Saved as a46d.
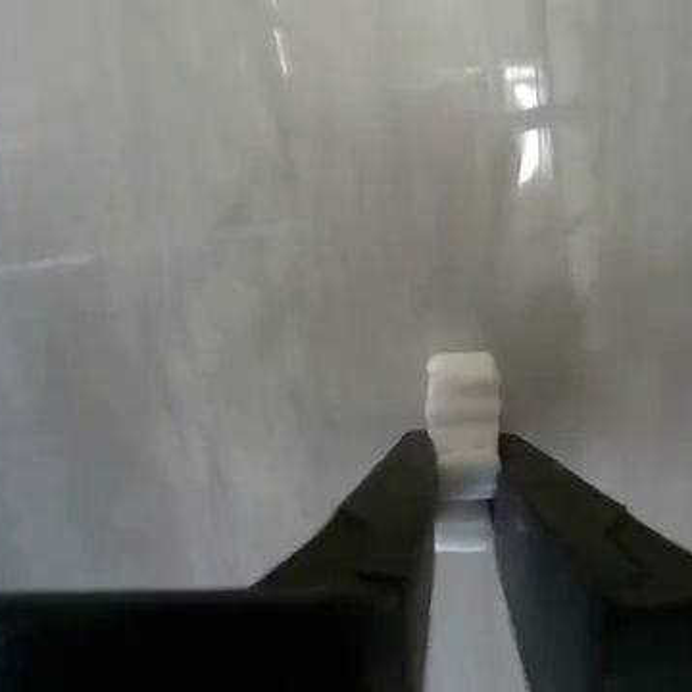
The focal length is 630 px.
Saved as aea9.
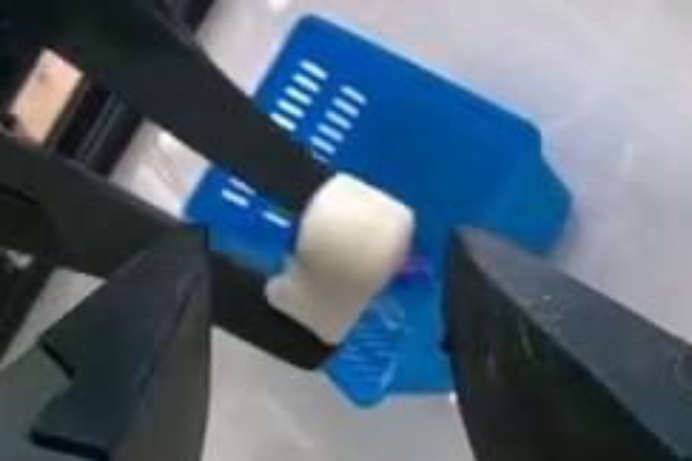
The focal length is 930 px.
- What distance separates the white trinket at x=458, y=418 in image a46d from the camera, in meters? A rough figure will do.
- 0.10 metres
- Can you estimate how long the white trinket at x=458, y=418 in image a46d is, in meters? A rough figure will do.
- 0.03 metres
